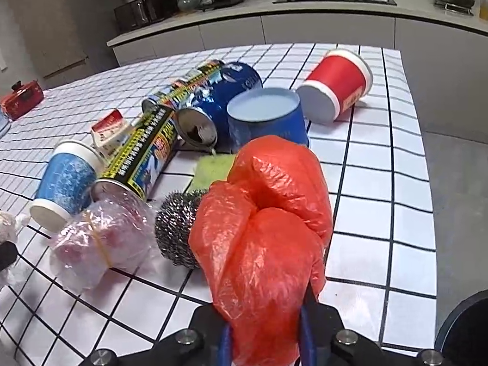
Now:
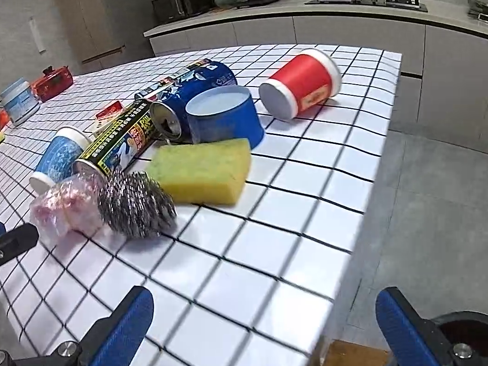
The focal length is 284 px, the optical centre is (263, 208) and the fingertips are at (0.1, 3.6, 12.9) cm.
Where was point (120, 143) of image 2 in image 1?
[147, 156]
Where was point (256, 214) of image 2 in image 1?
[337, 225]
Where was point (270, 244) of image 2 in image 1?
[364, 254]
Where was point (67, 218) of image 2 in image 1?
[104, 255]
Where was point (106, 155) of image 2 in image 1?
[135, 172]
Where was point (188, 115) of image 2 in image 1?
[232, 121]
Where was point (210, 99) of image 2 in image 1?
[252, 102]
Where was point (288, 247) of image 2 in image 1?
[386, 255]
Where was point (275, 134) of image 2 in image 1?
[320, 138]
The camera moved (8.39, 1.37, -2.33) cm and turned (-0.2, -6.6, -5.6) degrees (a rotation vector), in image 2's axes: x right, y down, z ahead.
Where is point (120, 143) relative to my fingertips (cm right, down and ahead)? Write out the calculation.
Match in image 1: (147, 156)
Lens distortion: too large to triangulate
Depth by eye ≈ 27.7 cm
Right of the camera ≈ -15.7 cm
Down from the camera ≈ -7.2 cm
Offset = (right, down, depth) − fingertips = (-15.7, -7.2, 27.7) − (0.1, 3.6, 12.9) = (-15.8, -10.8, 14.8) cm
Is that point where the fingertips would close? no
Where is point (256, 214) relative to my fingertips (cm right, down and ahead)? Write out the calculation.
Match in image 1: (337, 225)
Lens distortion: small
With the camera's turn undone = (337, 225) rotated by (0.2, 6.6, 5.6) degrees = (371, 234)
Parallax in x = 371 − 256 = 115 px
Pixels from centre = 371 − 263 = 108 px
Depth = (focal length × move right − pixels from centre × move ahead) ÷ parallax = (284 × 8.39 − 108 × (-2.33)) ÷ 115 = (2382.76 − (-251.64)) ÷ 115 = 2634.4 ÷ 115 = 22.9 cm
Right of the camera = (x − centre x) × depth ÷ focal length = (256 − 263) × 22.9 ÷ 284 = -0.6 cm
Down from the camera = (y − centre y) × depth ÷ focal length = (214 − 208) × 22.9 ÷ 284 = 0.5 cm
Offset = (right, down, depth) − fingertips = (-0.6, 0.5, 22.9) − (0.1, 3.6, 12.9) = (-0.7, -3.1, 10.0) cm
Is that point where the fingertips would close? no
